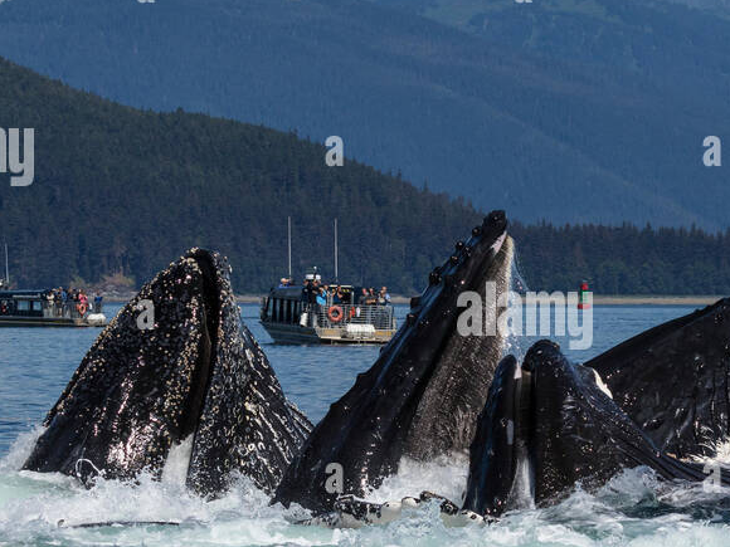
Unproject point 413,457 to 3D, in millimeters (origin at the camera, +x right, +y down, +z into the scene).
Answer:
(416, 1588, 19828)

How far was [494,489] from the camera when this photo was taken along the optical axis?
19720mm

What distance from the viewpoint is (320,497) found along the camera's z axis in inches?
788

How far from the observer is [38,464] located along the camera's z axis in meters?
21.6

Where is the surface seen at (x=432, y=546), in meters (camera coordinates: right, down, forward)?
(0.61, 2.49, 20.86)

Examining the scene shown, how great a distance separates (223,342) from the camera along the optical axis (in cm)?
2011

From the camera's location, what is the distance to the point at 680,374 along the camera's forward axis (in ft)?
68.7

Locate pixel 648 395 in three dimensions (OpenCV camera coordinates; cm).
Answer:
(261, 112, 2103)

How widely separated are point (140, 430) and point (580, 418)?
402cm

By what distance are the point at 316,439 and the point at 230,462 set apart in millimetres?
1476

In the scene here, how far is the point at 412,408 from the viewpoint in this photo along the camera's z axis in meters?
19.6

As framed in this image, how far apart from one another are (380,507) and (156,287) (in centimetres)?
273

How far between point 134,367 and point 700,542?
5533mm

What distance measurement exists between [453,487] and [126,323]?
320 centimetres

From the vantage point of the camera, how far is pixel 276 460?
21162mm

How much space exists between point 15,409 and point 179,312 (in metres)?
46.5

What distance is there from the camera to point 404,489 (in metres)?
20.0

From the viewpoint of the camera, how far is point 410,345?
19.5 meters
